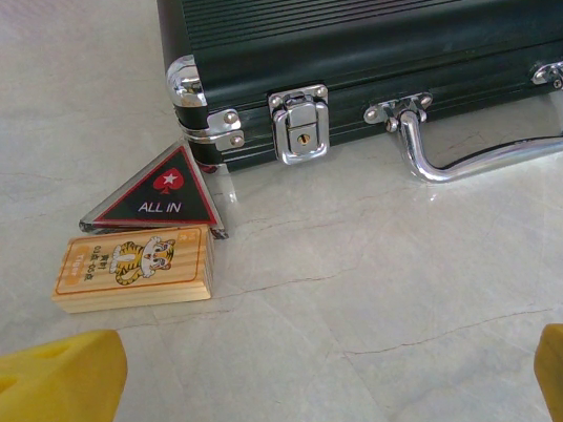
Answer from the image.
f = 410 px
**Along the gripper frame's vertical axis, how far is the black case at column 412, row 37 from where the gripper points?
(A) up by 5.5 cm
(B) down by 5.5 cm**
(A)

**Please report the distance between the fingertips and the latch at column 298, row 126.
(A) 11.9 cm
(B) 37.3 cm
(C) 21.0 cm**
(A)

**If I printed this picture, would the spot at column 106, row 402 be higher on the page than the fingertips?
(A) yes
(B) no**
(B)

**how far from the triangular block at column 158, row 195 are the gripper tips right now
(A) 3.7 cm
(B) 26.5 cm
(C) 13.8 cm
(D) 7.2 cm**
(C)

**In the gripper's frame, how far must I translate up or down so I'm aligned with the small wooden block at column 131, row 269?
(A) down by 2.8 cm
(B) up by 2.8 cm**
(A)

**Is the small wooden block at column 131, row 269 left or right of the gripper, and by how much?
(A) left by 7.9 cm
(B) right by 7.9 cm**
(A)

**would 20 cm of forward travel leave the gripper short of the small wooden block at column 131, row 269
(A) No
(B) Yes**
(A)

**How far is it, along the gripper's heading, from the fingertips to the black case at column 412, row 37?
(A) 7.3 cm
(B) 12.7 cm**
(B)

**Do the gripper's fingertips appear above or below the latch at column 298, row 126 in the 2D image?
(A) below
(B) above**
(A)

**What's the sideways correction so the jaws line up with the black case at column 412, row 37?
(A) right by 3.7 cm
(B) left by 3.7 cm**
(A)

